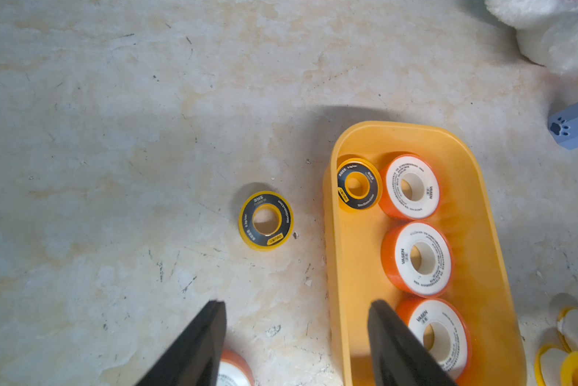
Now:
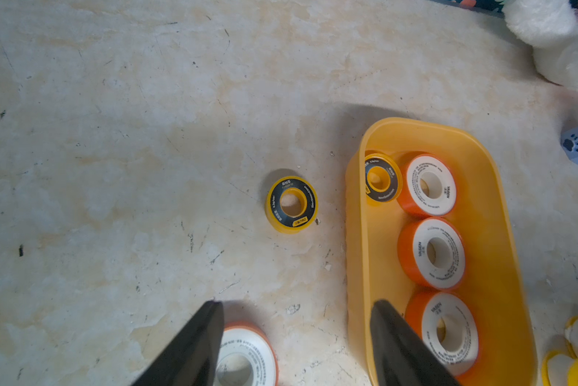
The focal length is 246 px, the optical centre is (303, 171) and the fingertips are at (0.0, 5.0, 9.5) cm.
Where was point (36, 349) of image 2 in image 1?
out of view
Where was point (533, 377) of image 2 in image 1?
[523, 376]
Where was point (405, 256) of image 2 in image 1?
[389, 264]
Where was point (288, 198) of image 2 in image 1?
[262, 213]
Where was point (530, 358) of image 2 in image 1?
[520, 358]
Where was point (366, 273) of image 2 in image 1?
[346, 286]
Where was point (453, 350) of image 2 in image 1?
[441, 359]
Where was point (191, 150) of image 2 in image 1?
[156, 172]
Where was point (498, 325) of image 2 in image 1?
[486, 330]
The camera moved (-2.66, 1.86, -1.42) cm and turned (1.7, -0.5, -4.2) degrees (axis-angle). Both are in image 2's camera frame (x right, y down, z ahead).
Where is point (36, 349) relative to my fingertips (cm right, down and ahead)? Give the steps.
In image 1: out of view, so can't triangulate
Depth by eye ≈ 19.3 cm
Right of the camera ≈ -21.0 cm
Down from the camera ≈ 13.1 cm
From the fingertips = (right, down, depth) − fingertips = (-21.0, 13.1, 19.3) − (0.0, 5.0, 9.5) = (-21.0, 8.1, 9.8) cm
Is that point where the fingertips would close? no
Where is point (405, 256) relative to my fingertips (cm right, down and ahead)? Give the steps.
In image 1: (389, 264)
Lens distortion: small
Corrected for the turn = (389, 264) rotated by (-1.7, 0.5, 4.2) degrees = (385, 279)
Shift in y = 279 − 256 = 23 px
Pixels from centre = 279 − 171 = 108 px
Depth = (focal length × move down − pixels from centre × move ahead) / shift = (246 × 1.86 − 108 × (-1.42)) / 23 = (457.56 − (-153.36)) / 23 = 610.92 / 23 = 26.6 cm
Right of the camera ≈ 11.1 cm
Down from the camera ≈ 8.5 cm
From the fingertips = (right, down, depth) − fingertips = (11.1, 8.5, 26.6) − (0.0, 5.0, 9.5) = (11.1, 3.5, 17.1) cm
Is that point where the fingertips would close? no
